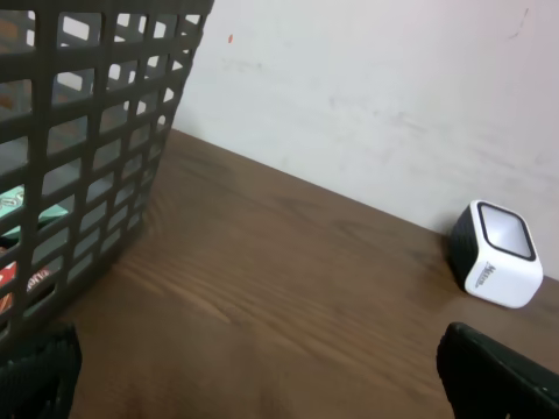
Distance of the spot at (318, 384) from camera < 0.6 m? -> yes
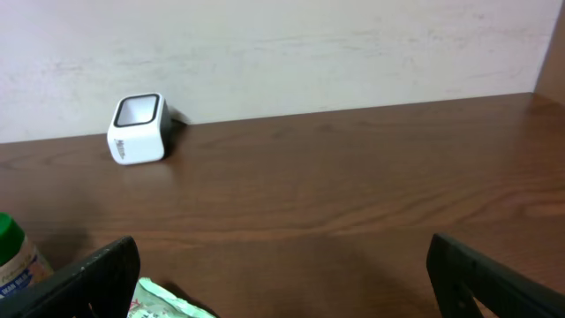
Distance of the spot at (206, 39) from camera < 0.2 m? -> no
